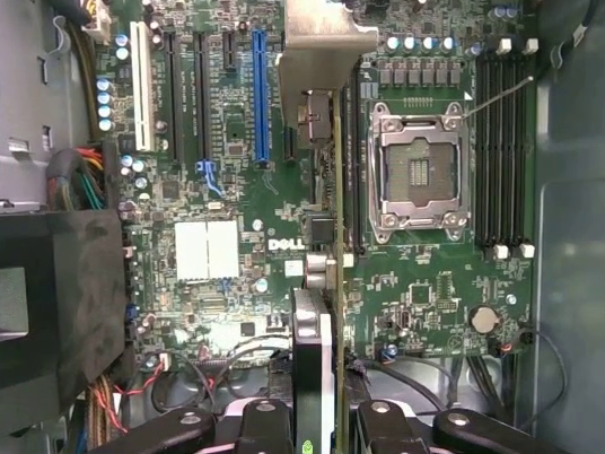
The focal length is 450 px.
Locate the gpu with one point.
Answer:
(314, 332)

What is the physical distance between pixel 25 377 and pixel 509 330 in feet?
1.073

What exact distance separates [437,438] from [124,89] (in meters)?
0.301

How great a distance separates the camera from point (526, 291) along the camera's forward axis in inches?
13.72

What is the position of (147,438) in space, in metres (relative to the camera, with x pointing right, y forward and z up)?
(-0.032, 0.088, -0.043)

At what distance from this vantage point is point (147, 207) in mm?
319

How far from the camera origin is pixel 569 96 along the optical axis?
308 mm

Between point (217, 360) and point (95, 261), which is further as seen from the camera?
point (217, 360)

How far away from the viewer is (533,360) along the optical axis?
0.346 metres

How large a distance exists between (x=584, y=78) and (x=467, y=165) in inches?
3.53

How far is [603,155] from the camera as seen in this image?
0.907 feet

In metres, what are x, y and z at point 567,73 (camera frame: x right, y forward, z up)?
(0.183, 0.310, 0.106)

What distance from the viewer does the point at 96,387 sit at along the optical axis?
256mm

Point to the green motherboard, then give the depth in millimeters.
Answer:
(215,185), 322 millimeters

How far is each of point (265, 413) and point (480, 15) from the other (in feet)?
1.095

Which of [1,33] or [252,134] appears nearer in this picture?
[1,33]

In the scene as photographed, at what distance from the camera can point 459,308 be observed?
0.344 m

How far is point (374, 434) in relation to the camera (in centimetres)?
9.3

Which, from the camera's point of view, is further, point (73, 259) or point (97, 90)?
point (97, 90)
